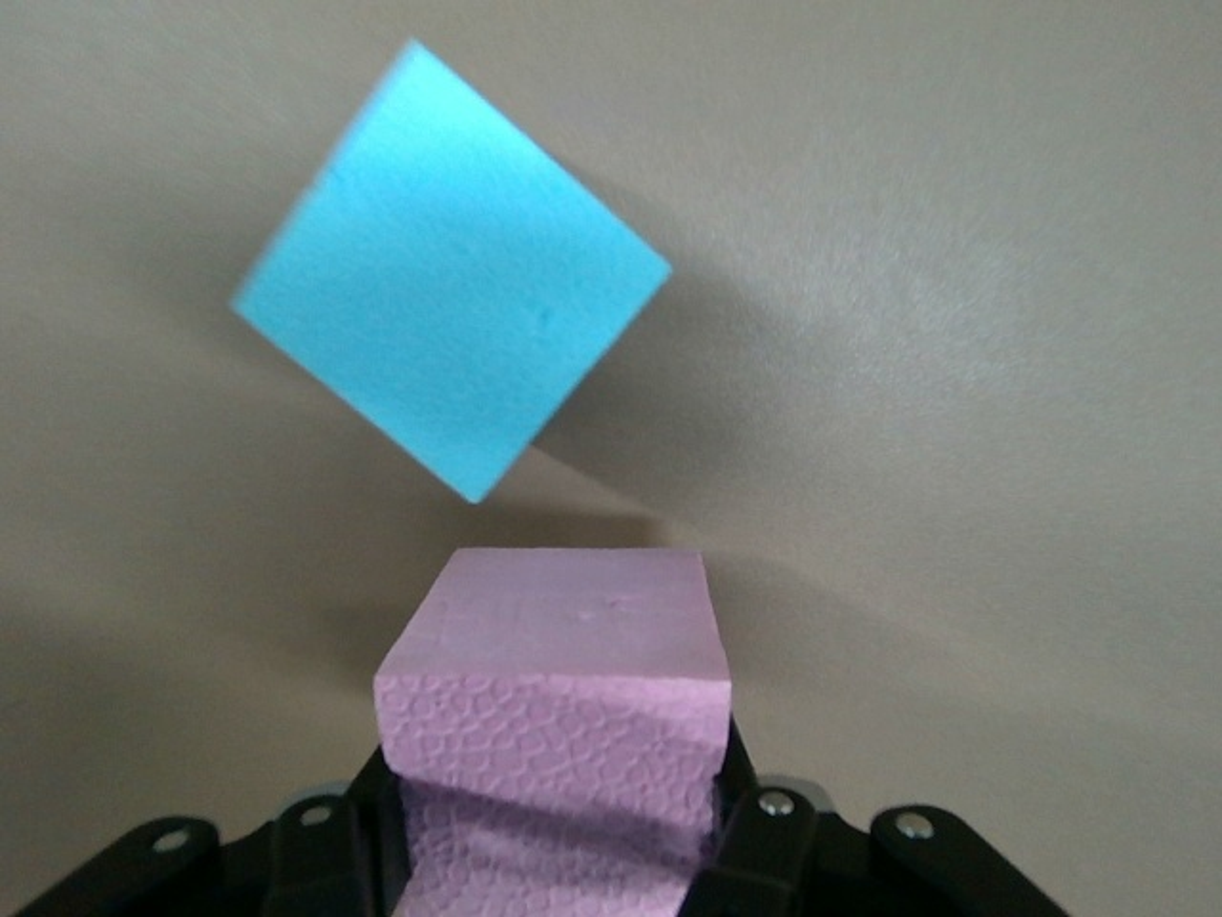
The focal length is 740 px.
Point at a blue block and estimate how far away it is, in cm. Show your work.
Location: (443, 277)
Edges: (321, 172), (578, 383)
Size in the image = sqrt((578 - 321)^2 + (383 - 172)^2) = 333 px
Physical size: about 5.7 cm
Distance = focal length * physical size / size in the image = 740 * 5.7 / 333 = 12.7 cm
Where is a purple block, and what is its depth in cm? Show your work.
Location: (554, 686)
Edges: (380, 732), (726, 732)
Size in the image = 726 - 380 = 346 px
Physical size: about 5.8 cm
Distance = focal length * physical size / size in the image = 740 * 5.8 / 346 = 12.4 cm
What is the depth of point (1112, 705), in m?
0.204
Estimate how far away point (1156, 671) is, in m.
0.202
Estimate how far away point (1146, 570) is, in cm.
19.6
